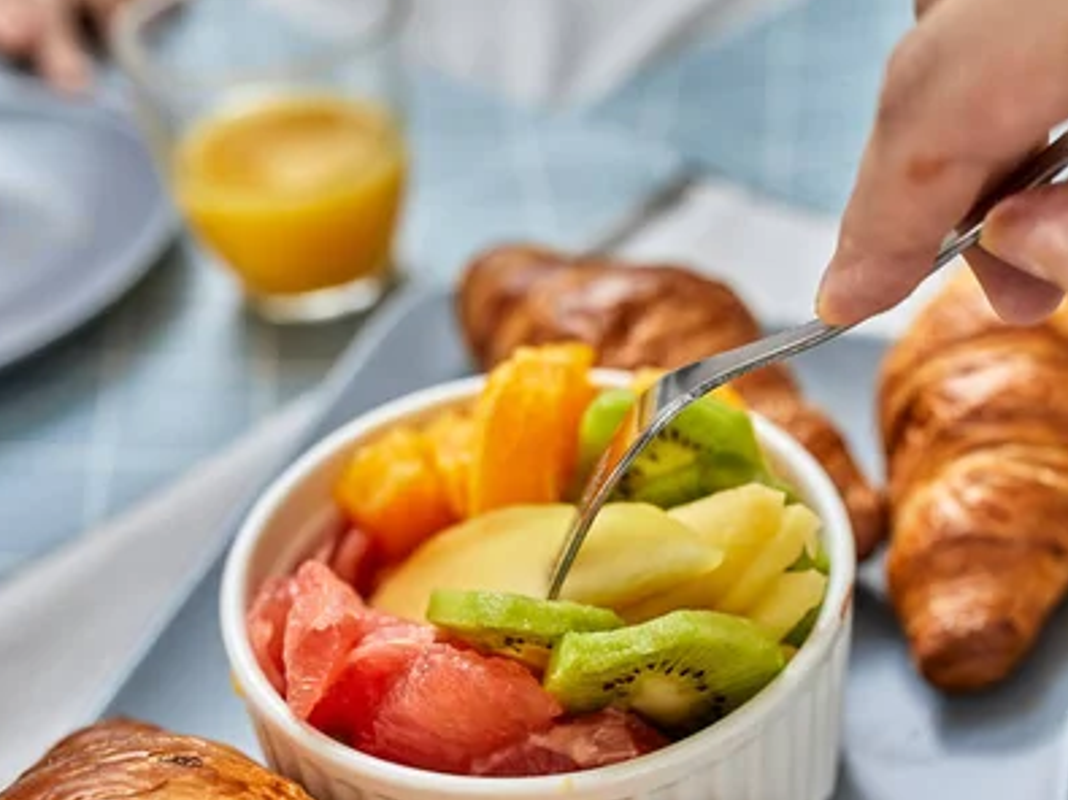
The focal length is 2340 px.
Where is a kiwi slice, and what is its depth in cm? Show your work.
Pixel: (666, 668)
Edges: (544, 679), (782, 660)
Size in pixels = sqrt((782 - 544)**2 + (679 - 660)**2) = 239 px
Physical size ~ 4.0 cm
Distance from the camera = focal length * physical size / size in pixels = 2340 * 4.0 / 239 = 39.2 cm
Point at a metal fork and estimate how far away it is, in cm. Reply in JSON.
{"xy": [815, 333], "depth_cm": 38.0}
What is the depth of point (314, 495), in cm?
45.2
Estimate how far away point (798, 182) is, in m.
0.657
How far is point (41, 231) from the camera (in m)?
0.616
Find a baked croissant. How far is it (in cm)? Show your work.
Pixel: (650, 339)
Edges: (477, 258), (882, 506)
Size in pixels = sqrt((882 - 477)**2 + (506 - 258)**2) = 475 px
Physical size ~ 10.5 cm
Distance from the camera = focal length * physical size / size in pixels = 2340 * 10.5 / 475 = 51.7 cm
